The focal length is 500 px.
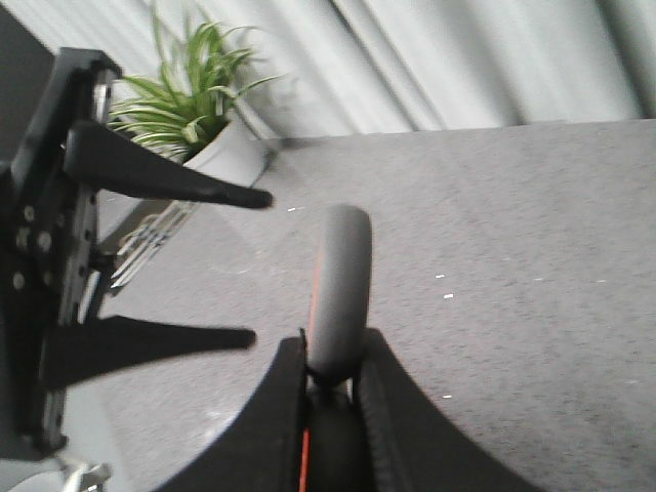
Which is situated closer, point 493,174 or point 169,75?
point 493,174

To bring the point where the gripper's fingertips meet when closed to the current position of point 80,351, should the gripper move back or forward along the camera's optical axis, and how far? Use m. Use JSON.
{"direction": "forward", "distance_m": 0.078}

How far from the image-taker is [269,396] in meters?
0.09

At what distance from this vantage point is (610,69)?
0.52 metres

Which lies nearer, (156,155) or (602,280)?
(156,155)

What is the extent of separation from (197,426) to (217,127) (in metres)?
0.64

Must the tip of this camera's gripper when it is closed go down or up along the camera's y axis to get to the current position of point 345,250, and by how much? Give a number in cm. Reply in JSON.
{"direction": "up", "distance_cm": 2.9}

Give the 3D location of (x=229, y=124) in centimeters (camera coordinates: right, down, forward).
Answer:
(-21.7, -23.4, 106.3)

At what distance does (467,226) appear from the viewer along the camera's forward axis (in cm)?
57.4

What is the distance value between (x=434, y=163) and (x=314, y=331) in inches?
25.52

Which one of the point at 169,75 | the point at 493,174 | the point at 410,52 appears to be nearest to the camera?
the point at 493,174

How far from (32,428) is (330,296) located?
16.1cm

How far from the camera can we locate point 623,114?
0.55 meters

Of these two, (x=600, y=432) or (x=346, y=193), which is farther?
(x=346, y=193)

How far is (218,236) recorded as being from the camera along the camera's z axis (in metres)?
1.03

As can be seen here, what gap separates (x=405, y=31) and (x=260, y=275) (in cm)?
41.6

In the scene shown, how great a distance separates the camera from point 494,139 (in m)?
0.66

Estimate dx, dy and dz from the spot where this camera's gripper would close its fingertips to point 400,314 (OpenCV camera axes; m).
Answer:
(0.073, 0.053, 0.421)

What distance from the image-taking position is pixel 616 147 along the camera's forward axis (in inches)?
20.49

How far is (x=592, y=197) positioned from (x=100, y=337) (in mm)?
460

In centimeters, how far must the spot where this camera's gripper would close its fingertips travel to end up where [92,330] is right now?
12.4

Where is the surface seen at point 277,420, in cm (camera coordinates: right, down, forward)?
(-0.8, 2.9, 7.8)

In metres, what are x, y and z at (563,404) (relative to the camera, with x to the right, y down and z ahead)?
(0.170, 0.124, 0.371)

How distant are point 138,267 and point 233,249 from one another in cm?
36.9

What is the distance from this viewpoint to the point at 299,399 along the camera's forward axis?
0.280ft

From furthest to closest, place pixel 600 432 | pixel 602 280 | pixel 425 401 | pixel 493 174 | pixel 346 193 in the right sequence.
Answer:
pixel 346 193 > pixel 493 174 > pixel 602 280 > pixel 600 432 > pixel 425 401

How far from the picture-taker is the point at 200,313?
2.749 feet
